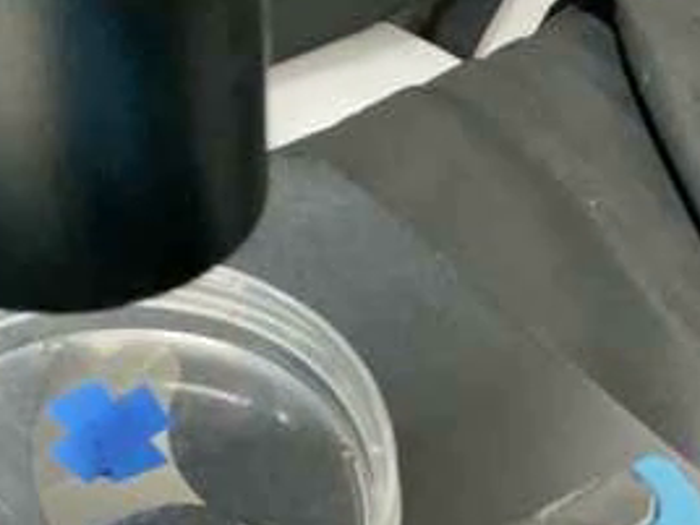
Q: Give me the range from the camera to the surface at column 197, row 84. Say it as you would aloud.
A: Five inches
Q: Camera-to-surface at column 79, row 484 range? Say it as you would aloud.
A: Eight inches
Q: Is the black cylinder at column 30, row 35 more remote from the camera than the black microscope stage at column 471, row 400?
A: No
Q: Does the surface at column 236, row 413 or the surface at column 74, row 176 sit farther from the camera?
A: The surface at column 236, row 413
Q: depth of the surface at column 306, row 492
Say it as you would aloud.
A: Eight inches
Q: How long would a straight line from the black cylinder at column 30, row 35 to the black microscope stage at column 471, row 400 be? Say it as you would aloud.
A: Five inches
